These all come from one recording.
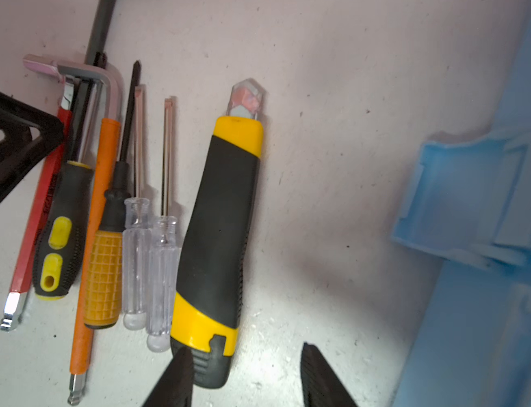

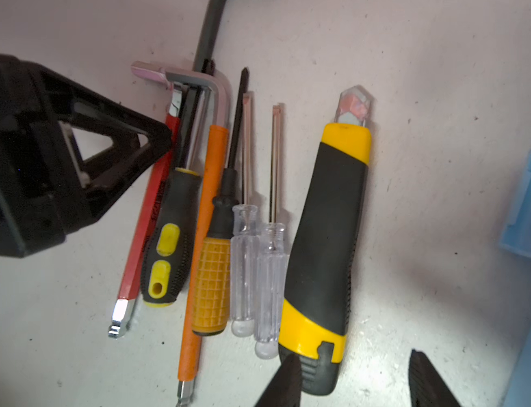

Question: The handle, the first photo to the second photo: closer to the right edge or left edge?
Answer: Right edge

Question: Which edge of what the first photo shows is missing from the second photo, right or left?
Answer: Right

